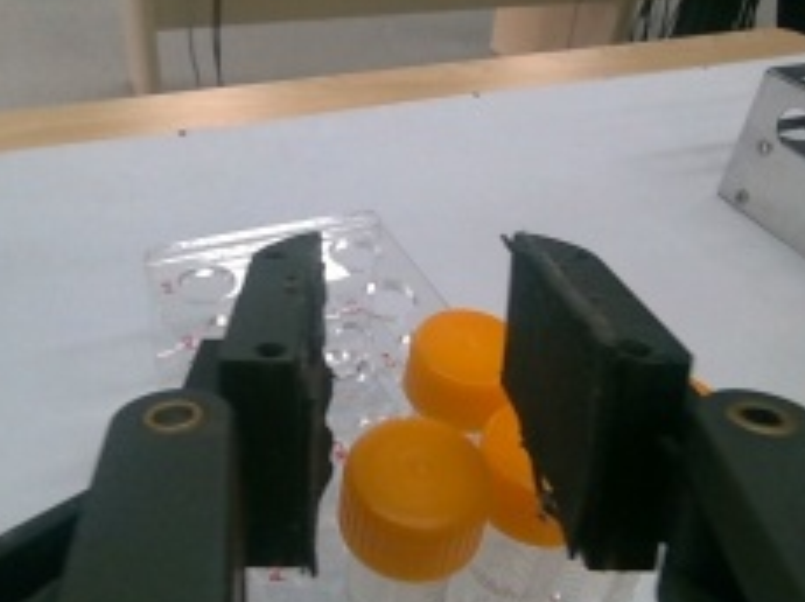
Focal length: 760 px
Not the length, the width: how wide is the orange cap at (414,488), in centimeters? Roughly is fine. 2 centimeters.
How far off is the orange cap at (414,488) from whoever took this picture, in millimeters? 92 millimeters.
